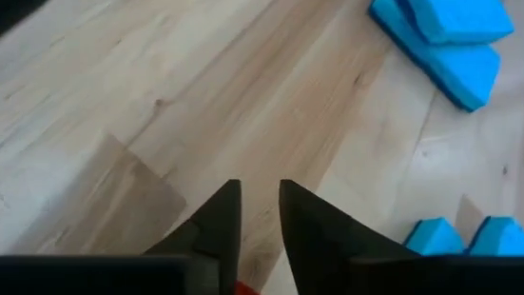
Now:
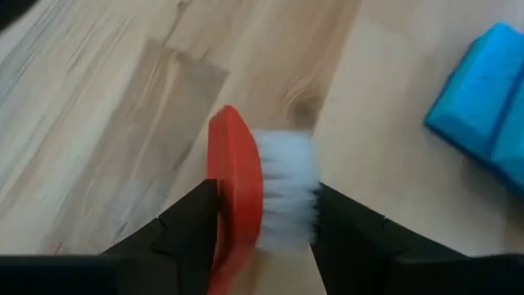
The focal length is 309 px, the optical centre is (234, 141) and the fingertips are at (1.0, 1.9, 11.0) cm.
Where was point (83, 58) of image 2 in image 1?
[23, 133]
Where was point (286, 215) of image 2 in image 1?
out of view
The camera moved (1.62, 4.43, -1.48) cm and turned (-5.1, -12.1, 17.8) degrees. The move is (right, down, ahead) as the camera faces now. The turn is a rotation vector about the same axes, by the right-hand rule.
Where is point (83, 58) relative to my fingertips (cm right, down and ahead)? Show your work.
In image 1: (23, 133)
Lens distortion: small
With the camera's turn undone = (23, 133) rotated by (5.1, 12.1, -17.8) degrees = (110, 157)
Shift in y = 157 − 58 = 99 px
Pixels from centre = 157 − 141 = 16 px
Depth = (focal length × move down − pixels from centre × move ahead) ÷ shift = (309 × 4.43 − 16 × (-1.48)) ÷ 99 = (1368.87 − (-23.68)) ÷ 99 = 1392.55 ÷ 99 = 14.1 cm
Right of the camera = (x − centre x) × depth ÷ focal length = (83 − 234) × 14.1 ÷ 309 = -6.9 cm
Down from the camera = (y − centre y) × depth ÷ focal length = (58 − 141) × 14.1 ÷ 309 = -3.8 cm
From the fingertips = (right, down, depth) − fingertips = (-6.9, -3.8, 14.1) − (1.0, 1.9, 11.0) = (-7.9, -5.7, 3.1) cm
Between the fingers? no
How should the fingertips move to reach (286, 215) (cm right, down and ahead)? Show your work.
In image 1: out of view, so can't triangulate
Depth ≈ 9.0 cm
Right of the camera = (x − centre x) × depth ÷ focal length = (286 − 234) × 9.0 ÷ 309 = 1.5 cm
Down from the camera = (y − centre y) × depth ÷ focal length = (215 − 141) × 9.0 ÷ 309 = 2.2 cm
From the fingertips = (right, down, depth) − fingertips = (1.5, 2.2, 9.0) − (1.0, 1.9, 11.0) = (0.5, 0.3, -2.0) cm
Between the fingers? yes
